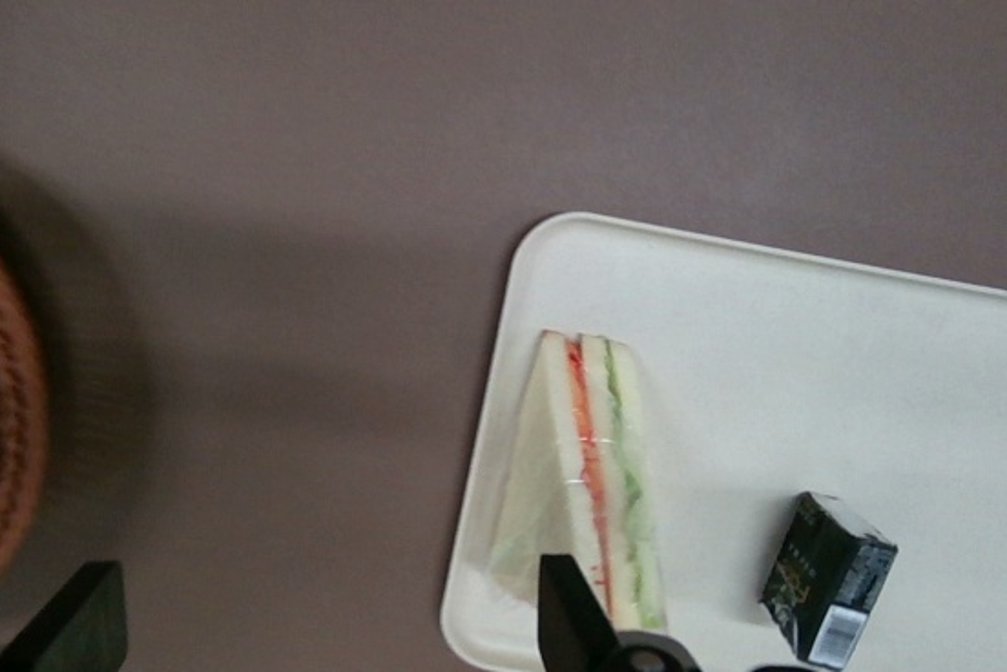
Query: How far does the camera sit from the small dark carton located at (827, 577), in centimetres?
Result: 35
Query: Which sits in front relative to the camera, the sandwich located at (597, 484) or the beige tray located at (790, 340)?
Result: sandwich
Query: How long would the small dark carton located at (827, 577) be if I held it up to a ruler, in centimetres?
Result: 8
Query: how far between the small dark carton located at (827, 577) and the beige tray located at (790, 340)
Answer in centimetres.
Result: 12
